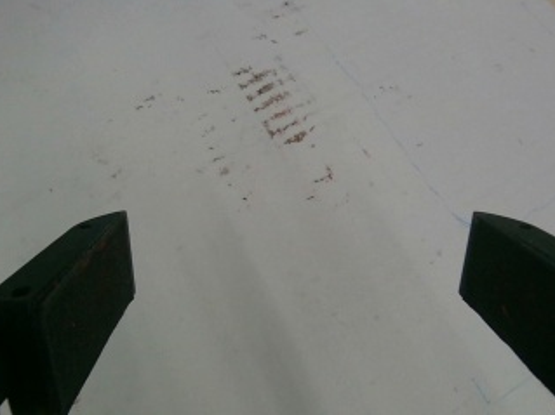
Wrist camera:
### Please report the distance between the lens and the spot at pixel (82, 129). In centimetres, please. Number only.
24.2

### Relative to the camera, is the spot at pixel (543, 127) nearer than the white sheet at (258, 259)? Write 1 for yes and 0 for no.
0

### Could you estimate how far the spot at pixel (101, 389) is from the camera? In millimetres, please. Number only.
189

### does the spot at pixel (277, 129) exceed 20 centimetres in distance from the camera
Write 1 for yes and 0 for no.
1

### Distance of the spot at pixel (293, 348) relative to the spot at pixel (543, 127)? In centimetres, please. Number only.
24.0

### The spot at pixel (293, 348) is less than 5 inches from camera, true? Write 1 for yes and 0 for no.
0

